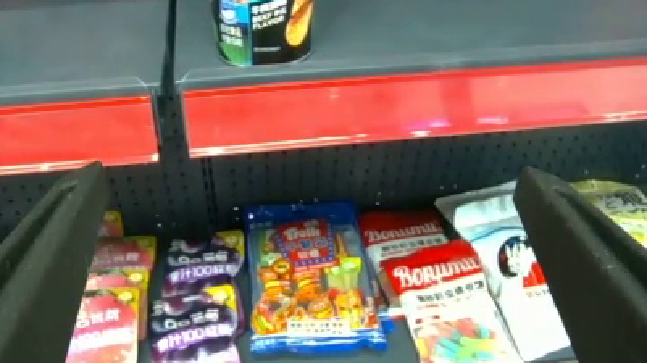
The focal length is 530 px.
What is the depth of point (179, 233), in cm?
79.1
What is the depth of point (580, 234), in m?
0.104
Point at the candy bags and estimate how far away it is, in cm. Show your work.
Location: (315, 278)
Endpoints: (252, 281), (368, 275)
Size in the image = √((368 - 252)² + (281 - 275)²) = 116 px
Real size ≈ 15.1 cm
Distance from the camera = focal length × real size / size in the image = 530 × 15.1 / 116 = 69.0 cm
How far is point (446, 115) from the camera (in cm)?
32.7
